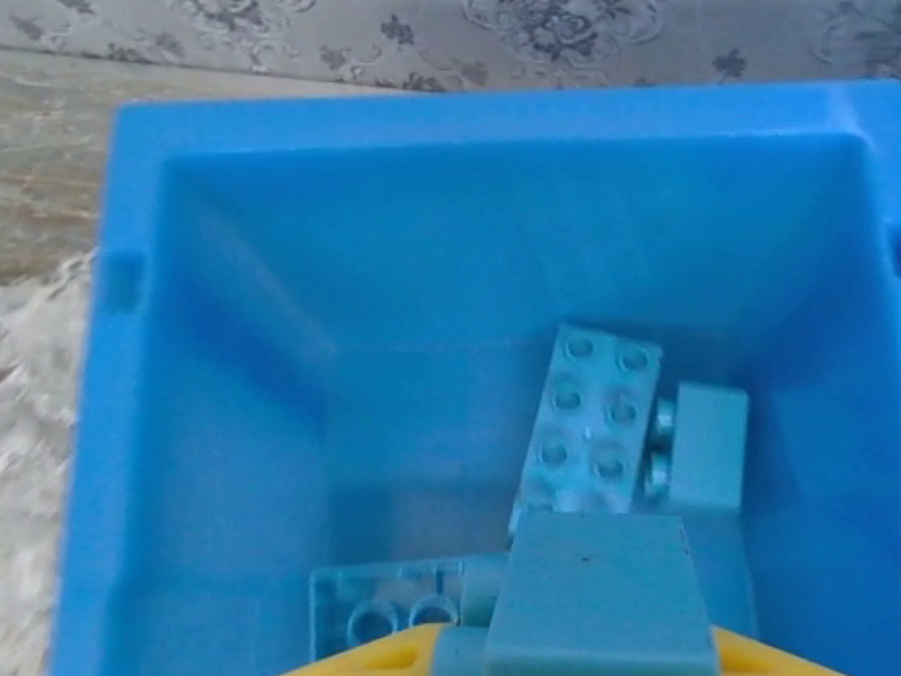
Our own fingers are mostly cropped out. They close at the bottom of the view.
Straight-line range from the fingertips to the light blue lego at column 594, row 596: 0.030 m.
